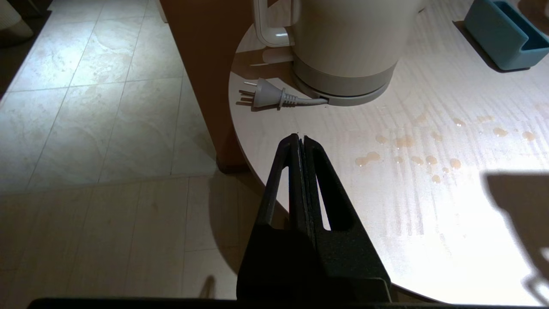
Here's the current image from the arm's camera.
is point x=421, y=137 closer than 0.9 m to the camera Yes.
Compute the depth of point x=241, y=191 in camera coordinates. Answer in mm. I'd estimate 1136 mm.
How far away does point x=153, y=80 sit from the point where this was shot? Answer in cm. Looks like 145.1 cm.
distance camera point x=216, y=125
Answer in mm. It's about 952 mm away.
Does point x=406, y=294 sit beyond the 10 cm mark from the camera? Yes.
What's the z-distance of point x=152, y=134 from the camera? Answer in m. Its depth is about 1.274 m.
